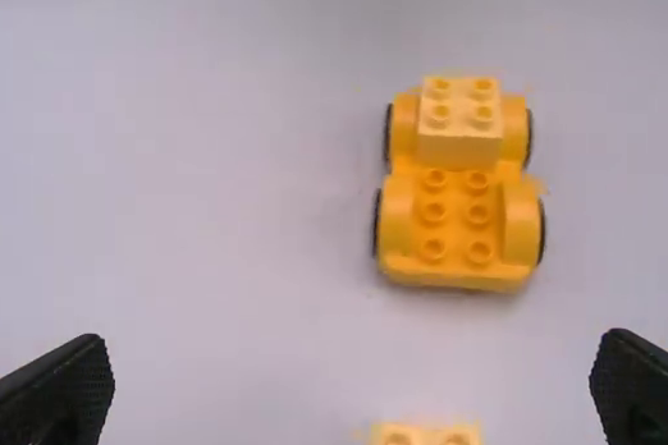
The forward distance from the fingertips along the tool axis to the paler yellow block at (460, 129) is 10.7 centimeters.
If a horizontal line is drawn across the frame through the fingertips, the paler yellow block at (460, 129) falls above it.
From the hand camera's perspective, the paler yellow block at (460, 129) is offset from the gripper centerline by 0.6 centimeters up.
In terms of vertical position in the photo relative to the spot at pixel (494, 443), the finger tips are further up.
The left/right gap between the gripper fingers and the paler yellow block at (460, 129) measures 4.0 centimeters to the right.
